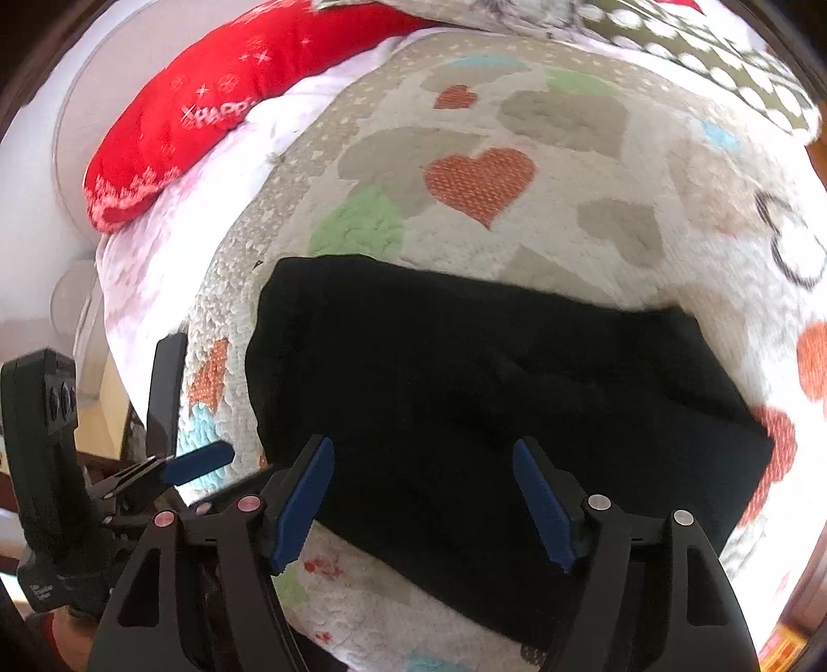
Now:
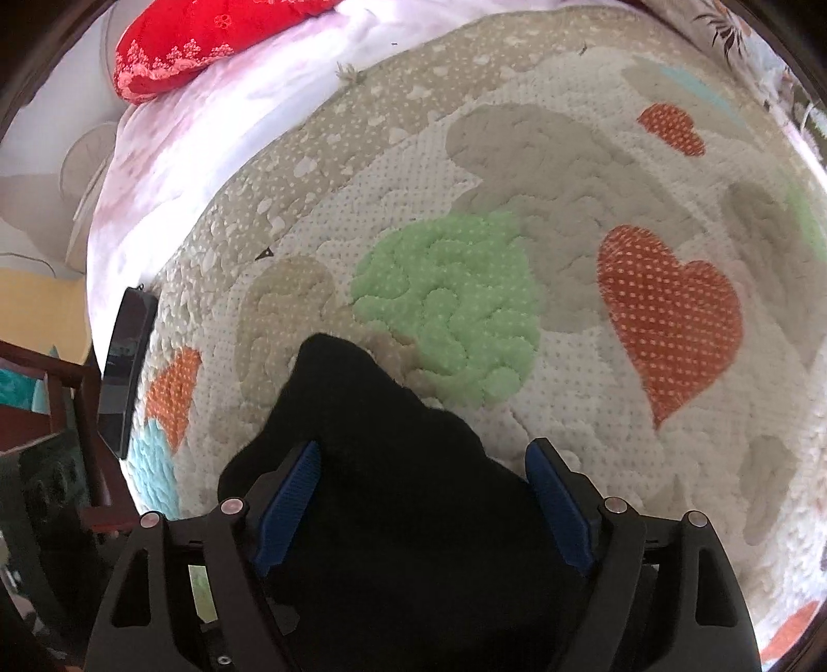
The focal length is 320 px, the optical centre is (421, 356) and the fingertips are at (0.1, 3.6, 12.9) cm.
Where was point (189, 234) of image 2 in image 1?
[202, 283]
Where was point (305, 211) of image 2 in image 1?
[275, 234]
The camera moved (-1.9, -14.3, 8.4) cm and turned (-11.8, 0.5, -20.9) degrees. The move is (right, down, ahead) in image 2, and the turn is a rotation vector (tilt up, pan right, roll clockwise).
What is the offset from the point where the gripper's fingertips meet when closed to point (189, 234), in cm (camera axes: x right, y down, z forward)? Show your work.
In image 1: (202, 283)
Lens distortion: too large to triangulate
Estimated depth ≈ 20.5 cm
Right of the camera ≈ -19.8 cm
Down from the camera ≈ -10.4 cm
Offset = (right, down, depth) - fingertips = (-19.8, -10.4, 20.5) - (0.1, 3.6, 12.9) = (-19.9, -14.0, 7.6) cm
Is that point where the fingertips would close? no
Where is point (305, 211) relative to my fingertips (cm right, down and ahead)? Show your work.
In image 1: (275, 234)
Lens distortion: too large to triangulate
Estimated depth ≈ 17.0 cm
Right of the camera ≈ -7.0 cm
Down from the camera ≈ -8.7 cm
Offset = (right, down, depth) - fingertips = (-7.0, -8.7, 17.0) - (0.1, 3.6, 12.9) = (-7.1, -12.3, 4.1) cm
Is that point where the fingertips would close? no
